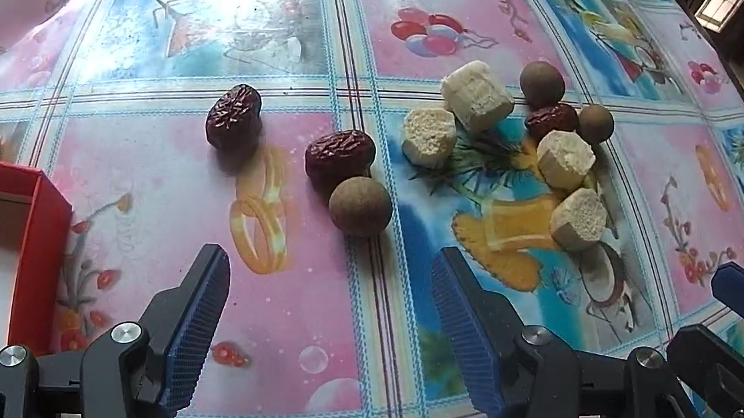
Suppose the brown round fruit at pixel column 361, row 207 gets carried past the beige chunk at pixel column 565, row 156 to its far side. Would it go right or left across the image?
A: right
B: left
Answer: A
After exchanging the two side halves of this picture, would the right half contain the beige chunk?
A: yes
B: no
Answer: B
